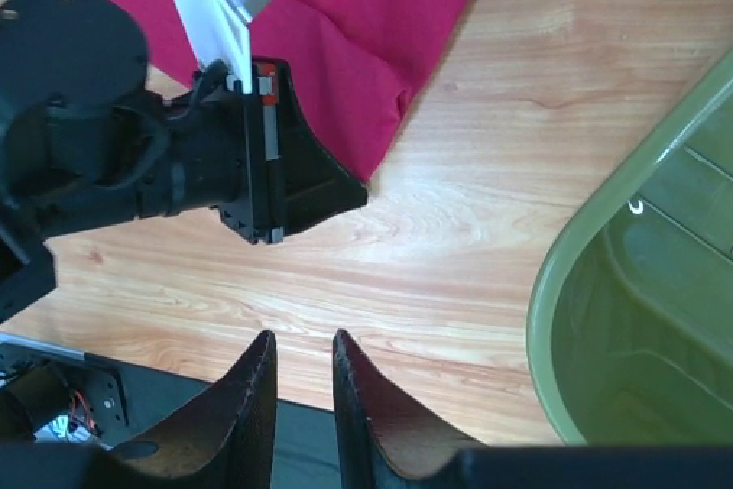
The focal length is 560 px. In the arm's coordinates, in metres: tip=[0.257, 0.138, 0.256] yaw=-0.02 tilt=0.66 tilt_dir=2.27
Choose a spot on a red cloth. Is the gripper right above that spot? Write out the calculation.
Red cloth: pixel (365, 18)
Where the gripper would land: (485, 165)
Error right in the picture ≈ -0.081 m
Error up in the picture ≈ 0.085 m
Picture right, in the arm's axes = (cos(yaw), sin(yaw)) = (cos(-0.02), sin(-0.02)) = (1.000, -0.020)
Picture up, in the arm's axes = (-sin(yaw), cos(yaw)) = (0.020, 1.000)
Move = error right × picture right + error up × picture up = -0.081 × (1.000, -0.020) + 0.085 × (0.020, 1.000) = (-0.079, 0.087) m
New position = tip + move = (0.257, 0.138) + (-0.079, 0.087) = (0.178, 0.225) m
Distance to move = √((-0.079)² + 0.087²) = 0.118 m
Lined up (within 0.02 m)? 0.118 ≥ 0.02, so no
